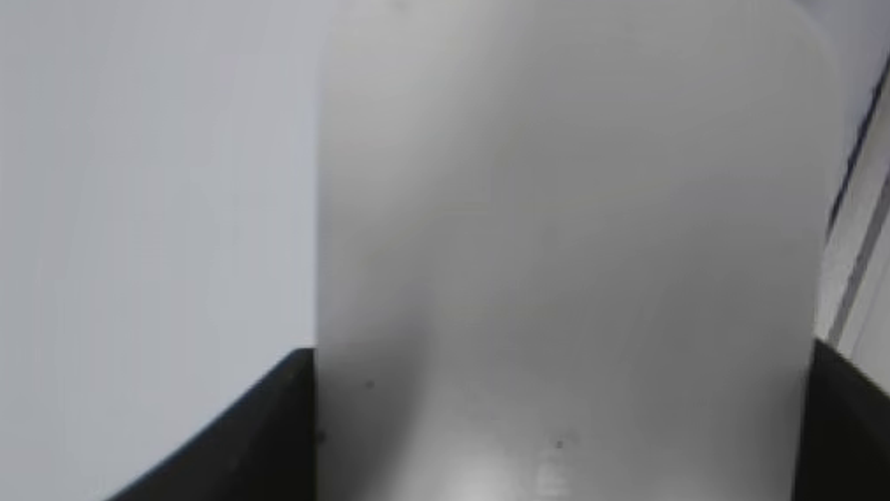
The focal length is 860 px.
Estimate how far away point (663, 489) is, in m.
0.11
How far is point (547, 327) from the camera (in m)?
0.10
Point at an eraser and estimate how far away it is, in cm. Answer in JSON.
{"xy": [567, 234], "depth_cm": 10.2}
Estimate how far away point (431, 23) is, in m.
0.10
